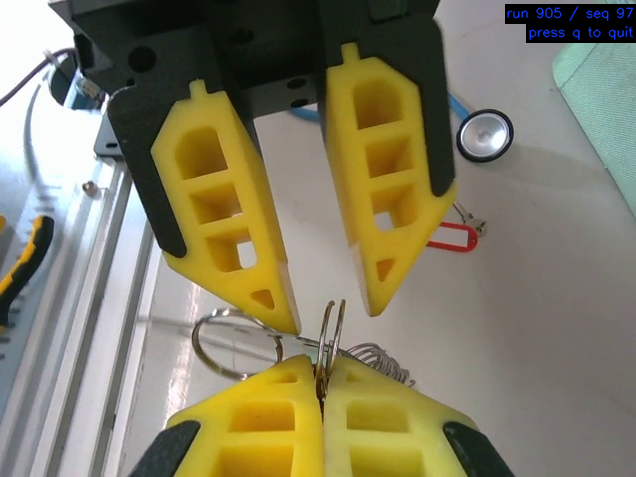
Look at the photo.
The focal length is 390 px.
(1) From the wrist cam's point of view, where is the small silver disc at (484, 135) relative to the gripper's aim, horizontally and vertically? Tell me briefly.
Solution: Jog 140 mm to the right and 1 mm up.
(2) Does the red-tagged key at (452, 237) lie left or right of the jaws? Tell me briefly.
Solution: Easy: right.
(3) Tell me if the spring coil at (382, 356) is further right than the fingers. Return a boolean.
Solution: true
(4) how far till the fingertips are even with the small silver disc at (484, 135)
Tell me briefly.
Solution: The small silver disc at (484, 135) is 270 mm ahead.
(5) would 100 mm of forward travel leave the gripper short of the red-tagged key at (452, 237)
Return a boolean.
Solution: true
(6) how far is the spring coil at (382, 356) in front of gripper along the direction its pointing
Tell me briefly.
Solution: I'd say 143 mm.
